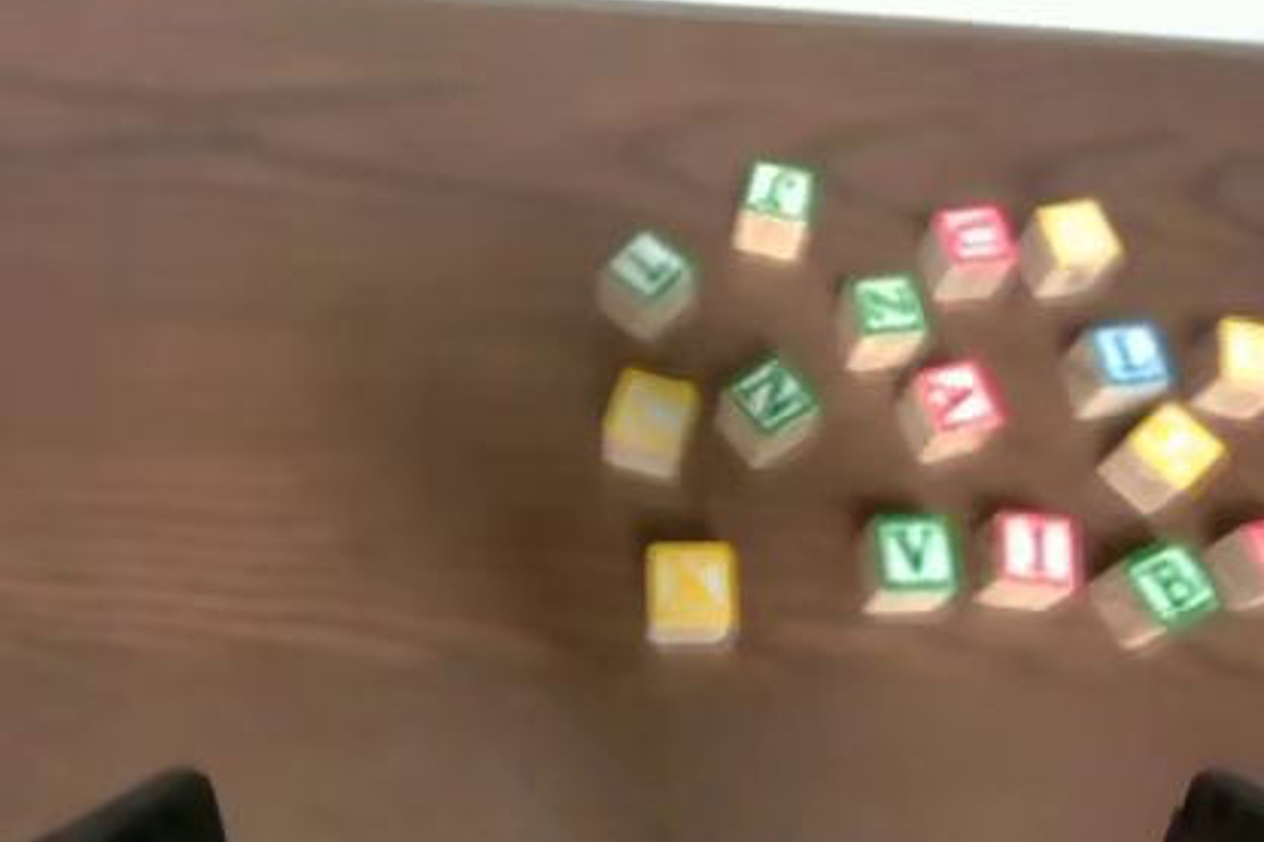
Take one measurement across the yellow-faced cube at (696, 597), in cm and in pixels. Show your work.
Actual span ~ 3.3 cm
Edge pixels: (645, 597), (736, 597)
Span in the image = 736 - 645 = 91 px
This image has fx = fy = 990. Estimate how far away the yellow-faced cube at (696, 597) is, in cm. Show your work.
Distance from the camera = focal length * actual span / span in the image = 990 * 3.3 / 91 = 35.9 cm
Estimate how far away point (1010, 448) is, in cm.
43.0
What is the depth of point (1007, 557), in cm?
37.7
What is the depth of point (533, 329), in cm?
43.4
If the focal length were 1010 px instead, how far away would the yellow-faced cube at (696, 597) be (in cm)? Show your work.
Distance from the camera = focal length * actual span / span in the image = 1010 * 3.3 / 91 = 36.6 cm
